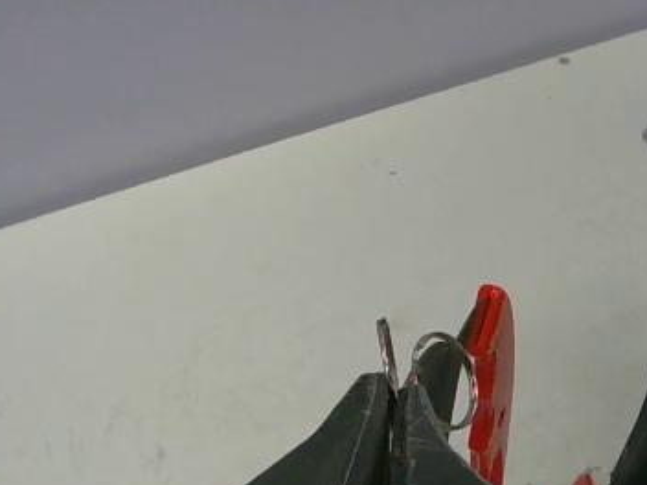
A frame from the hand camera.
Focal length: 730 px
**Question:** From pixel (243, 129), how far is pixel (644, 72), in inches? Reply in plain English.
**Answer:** roughly 17.7 inches

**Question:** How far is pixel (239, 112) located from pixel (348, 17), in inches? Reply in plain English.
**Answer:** Roughly 5.3 inches in a straight line.

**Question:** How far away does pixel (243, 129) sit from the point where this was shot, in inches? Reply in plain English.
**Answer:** The depth is 28.4 inches.

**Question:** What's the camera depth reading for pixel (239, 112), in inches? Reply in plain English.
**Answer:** Close to 27.9 inches.

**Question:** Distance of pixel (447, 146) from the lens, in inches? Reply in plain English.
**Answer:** Pixel (447, 146) sits about 28.3 inches away.

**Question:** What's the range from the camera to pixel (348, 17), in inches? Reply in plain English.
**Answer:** 27.3 inches or so.

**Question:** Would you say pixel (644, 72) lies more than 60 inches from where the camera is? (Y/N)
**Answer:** N

